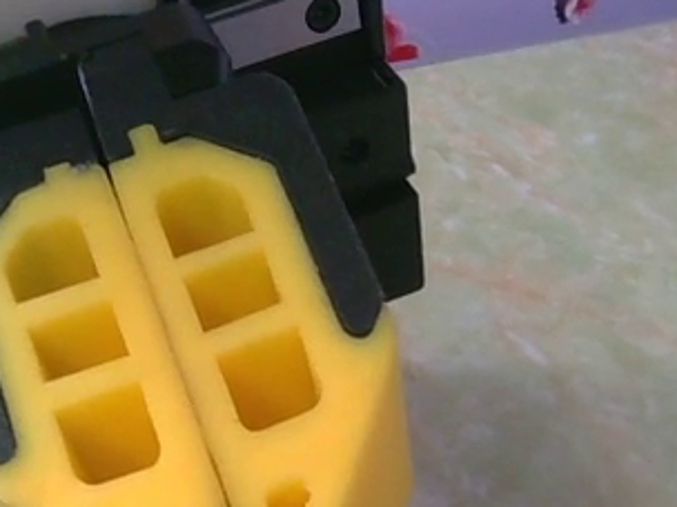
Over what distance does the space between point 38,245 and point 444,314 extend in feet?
1.20

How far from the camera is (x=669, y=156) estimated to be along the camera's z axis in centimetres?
56.9

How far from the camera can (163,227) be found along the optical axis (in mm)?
106

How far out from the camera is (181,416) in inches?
3.72

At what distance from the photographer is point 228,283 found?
0.10m

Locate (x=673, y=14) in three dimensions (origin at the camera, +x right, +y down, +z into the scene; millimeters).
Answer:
(299, -212, 821)

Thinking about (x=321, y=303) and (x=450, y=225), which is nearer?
(x=321, y=303)

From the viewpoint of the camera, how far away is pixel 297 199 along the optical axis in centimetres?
10.8

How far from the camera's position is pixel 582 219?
1.711 feet

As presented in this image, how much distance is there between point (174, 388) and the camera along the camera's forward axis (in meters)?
0.10

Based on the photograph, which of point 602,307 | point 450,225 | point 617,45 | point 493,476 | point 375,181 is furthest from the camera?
point 617,45

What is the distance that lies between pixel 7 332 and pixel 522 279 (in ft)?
1.33

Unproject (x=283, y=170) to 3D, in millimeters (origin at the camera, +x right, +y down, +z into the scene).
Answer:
(-7, -10, 110)

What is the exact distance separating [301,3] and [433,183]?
41.7 cm

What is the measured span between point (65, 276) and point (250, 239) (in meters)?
0.03

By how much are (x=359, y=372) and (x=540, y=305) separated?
0.38 meters

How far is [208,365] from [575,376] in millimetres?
355

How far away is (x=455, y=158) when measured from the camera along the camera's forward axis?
574 millimetres

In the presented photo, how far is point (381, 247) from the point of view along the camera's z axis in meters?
0.17

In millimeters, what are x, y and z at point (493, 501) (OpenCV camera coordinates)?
(67, 107, 368)

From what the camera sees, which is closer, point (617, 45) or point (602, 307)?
point (602, 307)

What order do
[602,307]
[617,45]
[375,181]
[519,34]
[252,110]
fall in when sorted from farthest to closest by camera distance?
[519,34]
[617,45]
[602,307]
[375,181]
[252,110]
